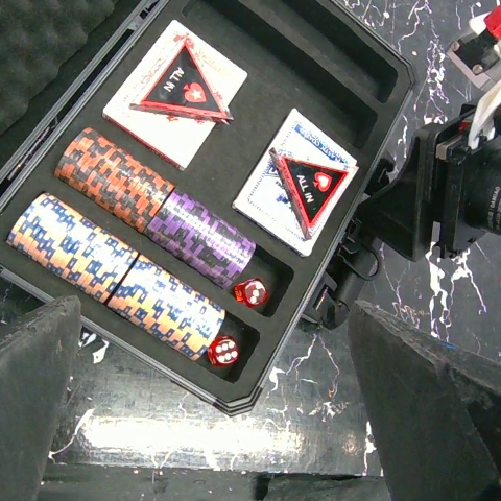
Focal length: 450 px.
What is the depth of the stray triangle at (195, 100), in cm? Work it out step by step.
Real span ≈ 5.1 cm
Edges: (160, 73), (220, 119)
Apparent span = √((220 − 160)² + (119 − 73)²) = 76 px
Depth = focal length × real span / apparent span = 450 × 5.1 / 76 = 30.2 cm
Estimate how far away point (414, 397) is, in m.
0.100
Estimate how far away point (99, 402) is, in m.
0.322
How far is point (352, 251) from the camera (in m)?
0.364
